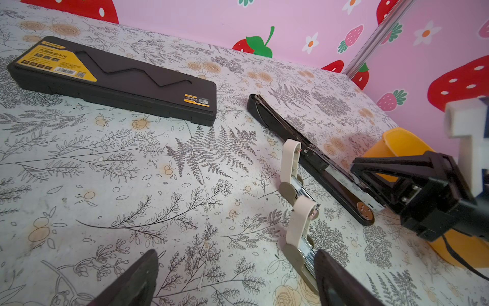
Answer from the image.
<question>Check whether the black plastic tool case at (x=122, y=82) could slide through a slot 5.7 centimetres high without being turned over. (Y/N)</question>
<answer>Y</answer>
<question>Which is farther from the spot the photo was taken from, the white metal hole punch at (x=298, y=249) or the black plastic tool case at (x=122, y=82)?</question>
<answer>black plastic tool case</answer>
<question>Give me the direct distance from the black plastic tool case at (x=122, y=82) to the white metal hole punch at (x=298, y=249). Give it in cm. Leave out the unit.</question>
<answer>30.4</answer>
